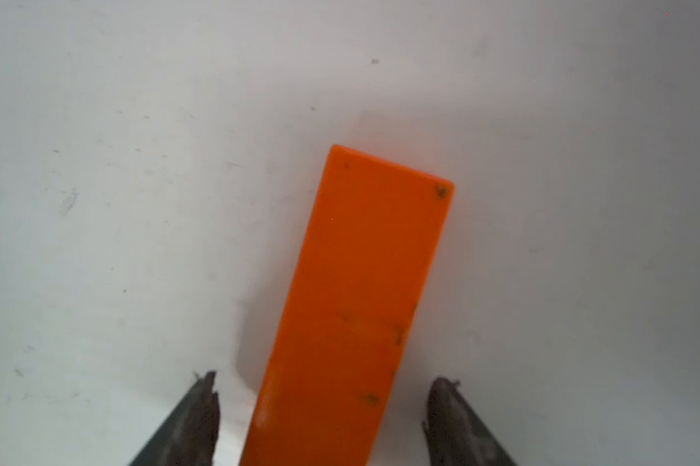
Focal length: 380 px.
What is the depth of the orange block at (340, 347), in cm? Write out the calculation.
Physical size: about 2.7 cm
Edge pixels: (278, 329), (398, 364)
Size in pixels = sqrt((398 - 278)^2 + (364 - 329)^2) = 125 px
Distance = focal length * physical size / size in pixels = 380 * 2.7 / 125 = 8.2 cm
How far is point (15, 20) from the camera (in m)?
0.112
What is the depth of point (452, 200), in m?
0.091
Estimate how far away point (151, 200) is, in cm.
10.5
